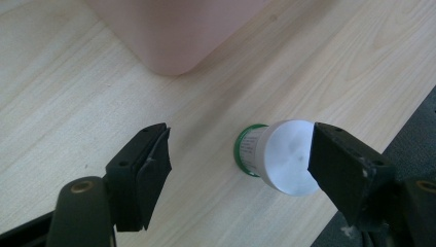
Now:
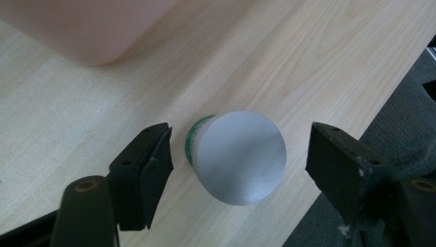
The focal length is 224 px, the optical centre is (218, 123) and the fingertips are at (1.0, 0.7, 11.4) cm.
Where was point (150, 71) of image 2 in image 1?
[210, 83]
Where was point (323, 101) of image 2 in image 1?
[350, 118]
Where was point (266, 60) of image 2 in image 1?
[304, 80]
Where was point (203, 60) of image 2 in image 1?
[252, 77]
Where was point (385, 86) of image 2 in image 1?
[405, 109]
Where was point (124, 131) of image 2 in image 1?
[180, 135]
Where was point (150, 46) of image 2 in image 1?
[211, 63]
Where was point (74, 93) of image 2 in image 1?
[147, 99]
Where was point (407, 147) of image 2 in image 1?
[421, 169]
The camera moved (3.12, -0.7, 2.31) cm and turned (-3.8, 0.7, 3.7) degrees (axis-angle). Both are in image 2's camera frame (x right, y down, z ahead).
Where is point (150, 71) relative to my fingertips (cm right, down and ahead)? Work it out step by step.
Same point in image 1: (210, 83)
Lens distortion: small
With the camera's turn undone = (210, 83) rotated by (3.8, -0.7, -3.7) degrees = (204, 68)
Disparity in x = 204 - 150 = 54 px
Pixels from centre = 204 - 218 = -14 px
Depth = (focal length × move right - pixels from centre × move ahead) / disparity = (224 × 3.12 - (-14) × 2.31) / 54 = (698.88 - (-32.34)) / 54 = 731.22 / 54 = 13.5 cm
Right of the camera = (x - centre x) × depth / focal length = (150 - 218) × 13.5 / 224 = -4.1 cm
Down from the camera = (y - centre y) × depth / focal length = (71 - 123) × 13.5 / 224 = -3.1 cm
Offset = (right, down, depth) - fingertips = (-4.1, -3.1, 13.5) - (1.0, 0.7, 11.4) = (-5.1, -3.8, 2.1) cm
Would the fingertips close on that exact spot? no
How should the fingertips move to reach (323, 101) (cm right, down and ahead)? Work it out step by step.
Same point in image 1: (350, 118)
Lens distortion: small
With the camera's turn undone = (350, 118) rotated by (3.8, -0.7, -3.7) degrees = (346, 95)
Disparity in x = 346 - 323 = 23 px
Pixels from centre = 346 - 218 = 128 px
Depth = (focal length × move right - pixels from centre × move ahead) / disparity = (224 × 3.12 - 128 × 2.31) / 23 = (698.88 - 295.68) / 23 = 403.2 / 23 = 17.5 cm
Right of the camera = (x - centre x) × depth / focal length = (323 - 218) × 17.5 / 224 = 8.2 cm
Down from the camera = (y - centre y) × depth / focal length = (101 - 123) × 17.5 / 224 = -1.7 cm
Offset = (right, down, depth) - fingertips = (8.2, -1.7, 17.5) - (1.0, 0.7, 11.4) = (7.2, -2.4, 6.1) cm
Would the fingertips close on that exact spot? no
